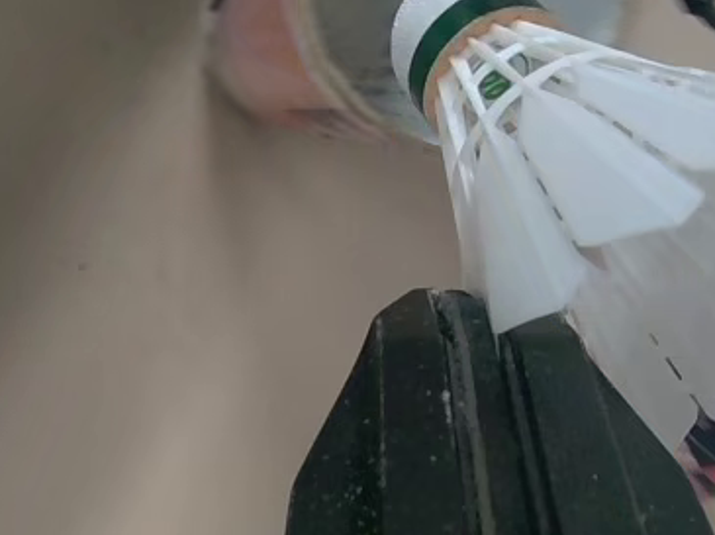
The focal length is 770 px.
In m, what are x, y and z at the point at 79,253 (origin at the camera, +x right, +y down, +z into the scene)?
(-0.075, -0.004, 0.209)

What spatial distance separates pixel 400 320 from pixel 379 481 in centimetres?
1.9

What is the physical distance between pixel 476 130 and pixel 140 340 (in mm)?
141

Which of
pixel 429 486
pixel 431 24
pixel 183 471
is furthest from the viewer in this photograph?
pixel 183 471

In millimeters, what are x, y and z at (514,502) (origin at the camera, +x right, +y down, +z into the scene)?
(12, 19, 61)

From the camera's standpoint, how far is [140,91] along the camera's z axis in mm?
232

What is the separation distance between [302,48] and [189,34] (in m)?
0.121

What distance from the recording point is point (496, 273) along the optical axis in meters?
0.084

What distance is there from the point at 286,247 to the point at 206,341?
1.61 inches

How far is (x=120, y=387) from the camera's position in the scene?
0.670 ft

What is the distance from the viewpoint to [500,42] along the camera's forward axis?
0.103m

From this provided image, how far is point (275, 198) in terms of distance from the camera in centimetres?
24.6

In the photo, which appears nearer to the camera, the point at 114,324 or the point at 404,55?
the point at 404,55

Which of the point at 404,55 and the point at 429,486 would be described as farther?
the point at 404,55

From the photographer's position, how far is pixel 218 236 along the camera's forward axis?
9.13 inches

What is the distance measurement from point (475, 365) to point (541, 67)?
0.146ft

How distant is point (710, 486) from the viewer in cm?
25.4

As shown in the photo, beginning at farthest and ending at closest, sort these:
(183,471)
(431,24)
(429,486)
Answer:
(183,471), (431,24), (429,486)

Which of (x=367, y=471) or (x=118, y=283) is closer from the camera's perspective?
(x=367, y=471)

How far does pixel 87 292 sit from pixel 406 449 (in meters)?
0.163

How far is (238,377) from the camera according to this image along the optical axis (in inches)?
8.73

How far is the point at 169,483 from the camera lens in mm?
203

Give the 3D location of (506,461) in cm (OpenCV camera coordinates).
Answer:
(1.2, 1.6, 6.3)
